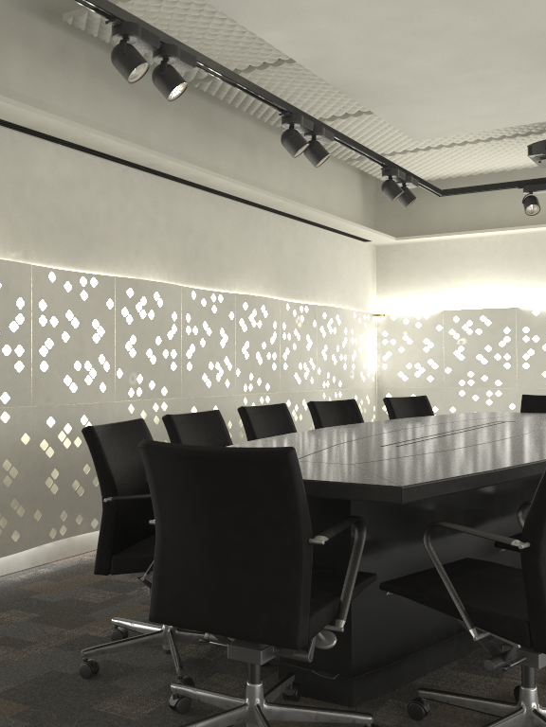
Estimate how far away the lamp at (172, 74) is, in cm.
299.1
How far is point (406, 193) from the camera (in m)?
4.951
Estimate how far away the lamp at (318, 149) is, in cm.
399.2
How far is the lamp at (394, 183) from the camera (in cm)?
482.5
